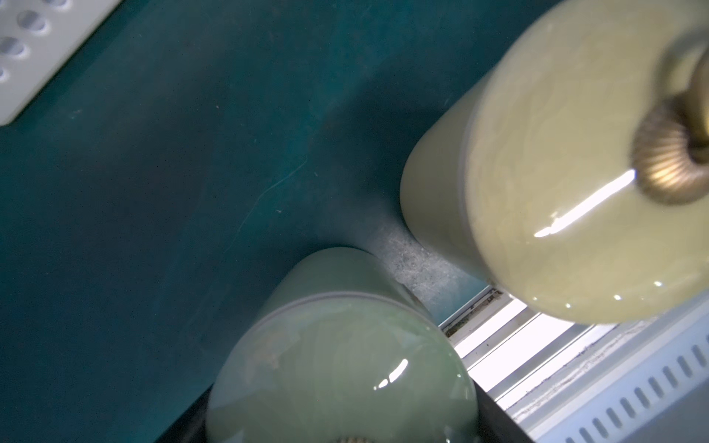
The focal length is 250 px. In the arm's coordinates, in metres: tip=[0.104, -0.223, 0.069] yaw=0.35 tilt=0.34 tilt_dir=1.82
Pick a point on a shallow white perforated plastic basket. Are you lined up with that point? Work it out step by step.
Shallow white perforated plastic basket: pixel (70, 19)
Spot straight below the gripper: (347, 313)
Offset right in the picture ≈ -0.124 m
Offset up in the picture ≈ 0.142 m
Picture right, in the arm's axes = (cos(yaw), sin(yaw)) = (cos(0.35), sin(0.35)) = (0.939, 0.343)
Picture up, in the arm's axes = (-sin(yaw), cos(yaw)) = (-0.343, 0.939)
Move = offset right × picture right + offset up × picture up = -0.124 × (0.939, 0.343) + 0.142 × (-0.343, 0.939) = (-0.165, 0.091) m
Goal = tip + move = (0.104, -0.223) + (-0.165, 0.091) = (-0.061, -0.132) m
Length of the move = √((-0.165)² + 0.091²) = 0.188 m
Lined up (within 0.02 m)? 0.188 ≥ 0.02, so no
